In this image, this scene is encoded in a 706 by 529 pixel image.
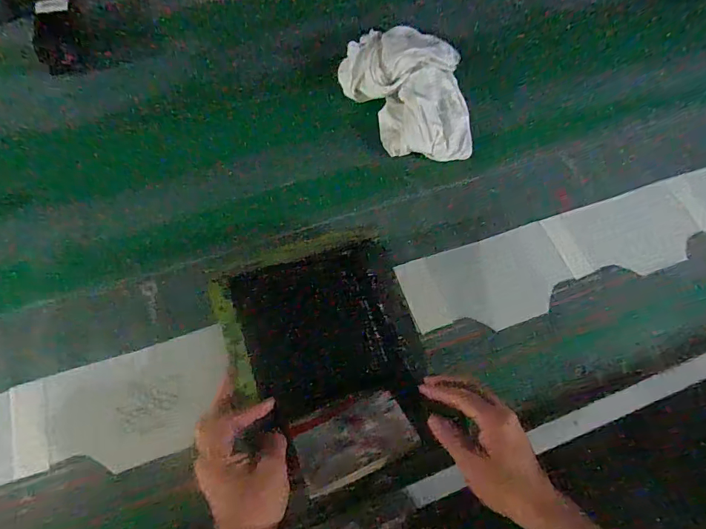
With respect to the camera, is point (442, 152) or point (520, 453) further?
point (442, 152)

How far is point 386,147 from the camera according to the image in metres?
0.707

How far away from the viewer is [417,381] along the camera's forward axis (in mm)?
498

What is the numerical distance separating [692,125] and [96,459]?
86.8 centimetres

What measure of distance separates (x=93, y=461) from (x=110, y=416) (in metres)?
0.052

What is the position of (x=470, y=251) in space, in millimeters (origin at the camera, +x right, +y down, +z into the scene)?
(177, -19, 642)

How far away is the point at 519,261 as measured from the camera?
25.14 inches

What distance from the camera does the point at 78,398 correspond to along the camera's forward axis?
51.4 centimetres

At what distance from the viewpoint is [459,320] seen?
61.1cm

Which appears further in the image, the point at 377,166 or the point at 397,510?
the point at 377,166

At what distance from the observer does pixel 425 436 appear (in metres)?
0.462

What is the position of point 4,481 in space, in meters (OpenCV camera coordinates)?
(-0.386, 0.241, 0.474)

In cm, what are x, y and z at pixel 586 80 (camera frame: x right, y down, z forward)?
(36.0, -28.5, 66.0)

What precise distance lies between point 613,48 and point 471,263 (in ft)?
1.177

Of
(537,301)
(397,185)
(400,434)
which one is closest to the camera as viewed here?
(400,434)

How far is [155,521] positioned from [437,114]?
685 mm

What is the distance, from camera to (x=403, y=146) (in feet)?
2.271

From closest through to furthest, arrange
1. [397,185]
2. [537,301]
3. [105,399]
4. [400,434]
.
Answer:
[400,434] < [105,399] < [537,301] < [397,185]

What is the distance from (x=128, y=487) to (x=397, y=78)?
2.265ft

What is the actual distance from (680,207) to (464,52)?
1.458ft

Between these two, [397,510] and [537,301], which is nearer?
[397,510]

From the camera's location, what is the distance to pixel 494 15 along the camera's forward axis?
719 millimetres

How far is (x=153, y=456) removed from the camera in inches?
20.28
